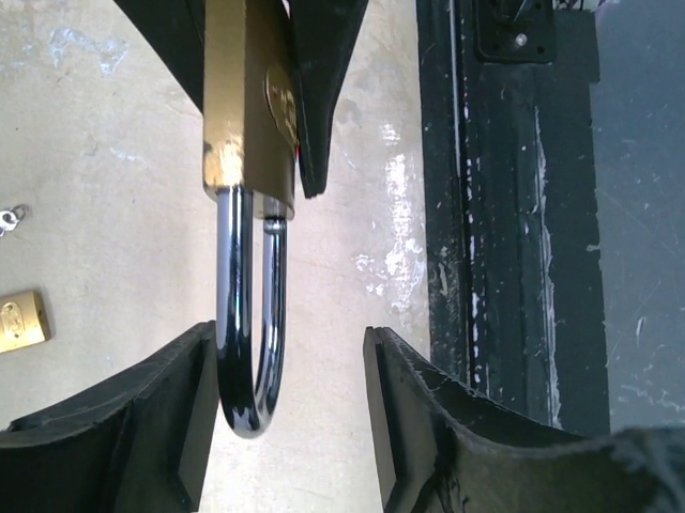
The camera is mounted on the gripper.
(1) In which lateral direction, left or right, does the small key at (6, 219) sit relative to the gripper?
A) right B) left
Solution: B
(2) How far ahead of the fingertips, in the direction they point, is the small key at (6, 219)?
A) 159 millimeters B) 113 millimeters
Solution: A
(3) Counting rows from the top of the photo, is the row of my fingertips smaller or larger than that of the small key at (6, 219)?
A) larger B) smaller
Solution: A
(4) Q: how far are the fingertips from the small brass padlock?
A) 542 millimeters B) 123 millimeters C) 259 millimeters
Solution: C
